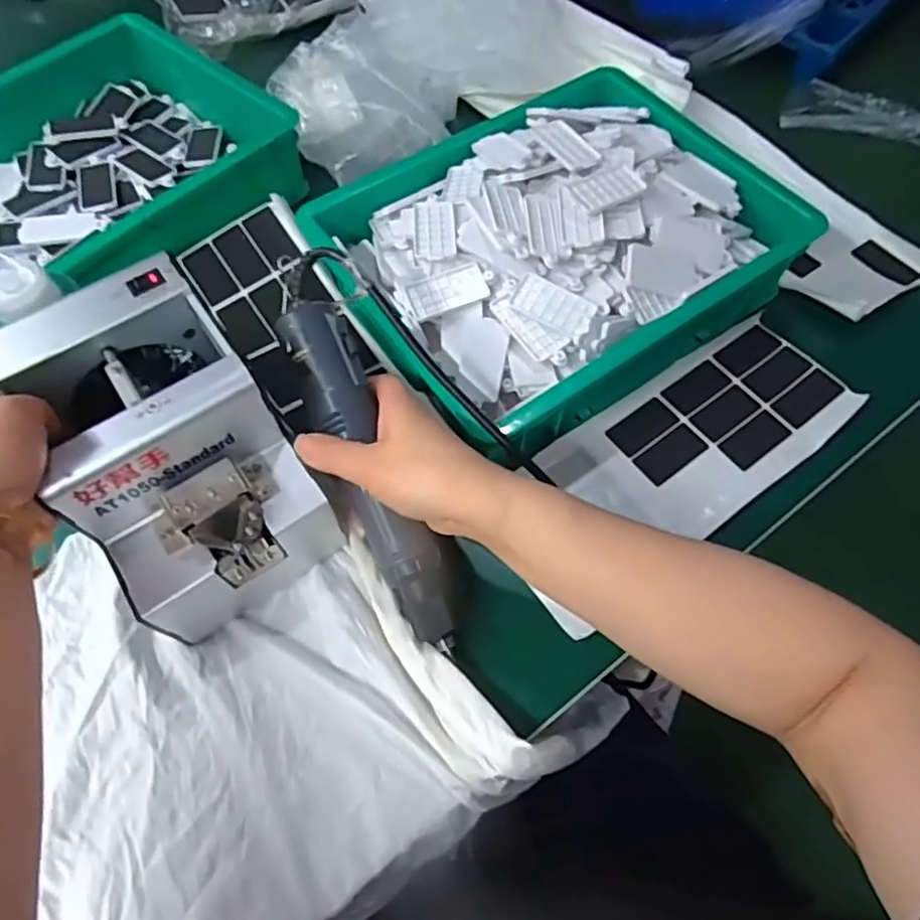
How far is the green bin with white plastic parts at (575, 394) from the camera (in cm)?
51.2
